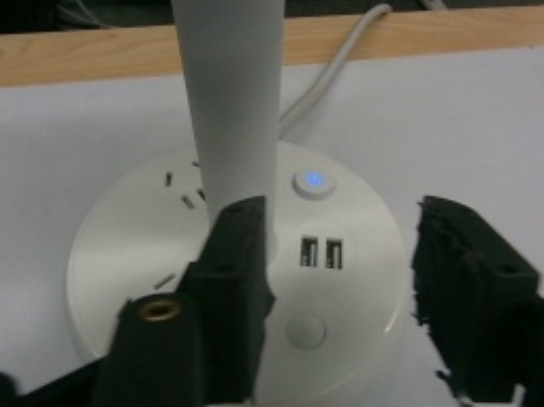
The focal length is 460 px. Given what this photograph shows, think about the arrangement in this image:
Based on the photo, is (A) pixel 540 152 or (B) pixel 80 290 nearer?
(B) pixel 80 290

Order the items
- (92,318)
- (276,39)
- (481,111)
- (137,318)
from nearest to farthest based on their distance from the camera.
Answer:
1. (137,318)
2. (276,39)
3. (92,318)
4. (481,111)

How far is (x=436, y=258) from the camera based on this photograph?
0.300 ft

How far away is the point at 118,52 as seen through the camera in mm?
324

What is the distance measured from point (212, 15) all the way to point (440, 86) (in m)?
0.220

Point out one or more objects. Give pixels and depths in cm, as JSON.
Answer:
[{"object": "plain white button", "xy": [306, 329], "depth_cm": 13.7}]

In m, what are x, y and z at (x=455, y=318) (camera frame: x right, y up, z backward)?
(0.034, -0.021, -0.082)

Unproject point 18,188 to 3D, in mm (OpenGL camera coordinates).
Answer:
(-113, 7, -213)

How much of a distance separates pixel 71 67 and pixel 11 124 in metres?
0.085

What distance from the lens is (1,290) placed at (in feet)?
0.585

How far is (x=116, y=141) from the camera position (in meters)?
0.235

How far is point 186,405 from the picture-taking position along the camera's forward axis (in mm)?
53

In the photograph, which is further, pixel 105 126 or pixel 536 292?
pixel 105 126

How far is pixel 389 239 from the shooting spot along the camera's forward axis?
161 millimetres

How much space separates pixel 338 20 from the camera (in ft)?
1.133

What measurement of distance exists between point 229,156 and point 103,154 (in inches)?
5.26

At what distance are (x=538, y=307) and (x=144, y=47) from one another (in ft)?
1.035

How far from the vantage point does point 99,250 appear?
156 mm
